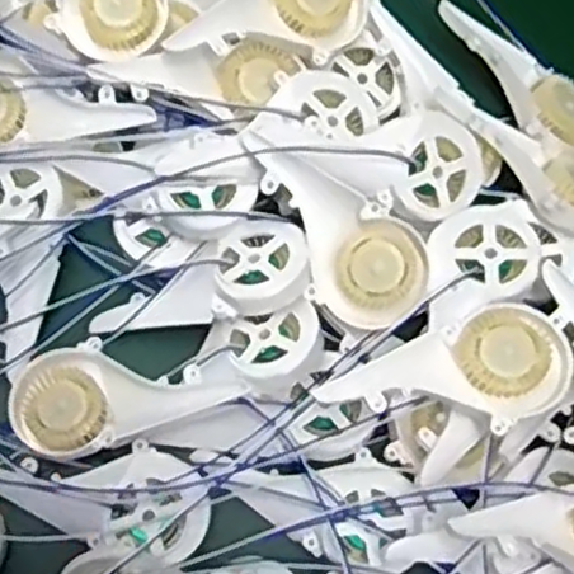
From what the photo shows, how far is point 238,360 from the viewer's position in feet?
1.14

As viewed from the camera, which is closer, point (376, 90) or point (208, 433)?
point (208, 433)

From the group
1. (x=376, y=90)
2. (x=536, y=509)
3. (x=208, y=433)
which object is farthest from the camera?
(x=376, y=90)

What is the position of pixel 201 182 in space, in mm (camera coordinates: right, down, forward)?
(-35, -42, 362)

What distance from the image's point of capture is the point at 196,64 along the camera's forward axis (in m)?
0.39

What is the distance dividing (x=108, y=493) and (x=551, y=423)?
0.18 m

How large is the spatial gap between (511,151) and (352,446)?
14.5cm

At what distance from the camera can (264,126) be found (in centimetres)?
36.1

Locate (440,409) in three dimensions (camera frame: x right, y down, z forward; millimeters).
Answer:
(60, 48, 351)

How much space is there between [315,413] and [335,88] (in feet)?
0.45

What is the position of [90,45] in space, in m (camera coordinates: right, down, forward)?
(-0.083, -0.102, 0.380)

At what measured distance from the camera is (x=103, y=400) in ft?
1.15

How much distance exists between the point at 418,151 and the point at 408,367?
3.66 inches

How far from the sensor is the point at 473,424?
34.5cm

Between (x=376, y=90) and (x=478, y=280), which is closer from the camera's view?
(x=478, y=280)

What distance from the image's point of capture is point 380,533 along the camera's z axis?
337 mm

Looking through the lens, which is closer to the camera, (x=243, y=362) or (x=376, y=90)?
(x=243, y=362)

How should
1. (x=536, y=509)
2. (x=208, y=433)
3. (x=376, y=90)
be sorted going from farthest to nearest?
(x=376, y=90)
(x=208, y=433)
(x=536, y=509)

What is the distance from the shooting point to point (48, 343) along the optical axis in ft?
1.18

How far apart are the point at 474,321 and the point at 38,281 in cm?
17.5

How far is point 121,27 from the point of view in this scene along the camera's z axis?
1.229 feet

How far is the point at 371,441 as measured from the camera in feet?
1.19

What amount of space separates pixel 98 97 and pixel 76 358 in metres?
0.11
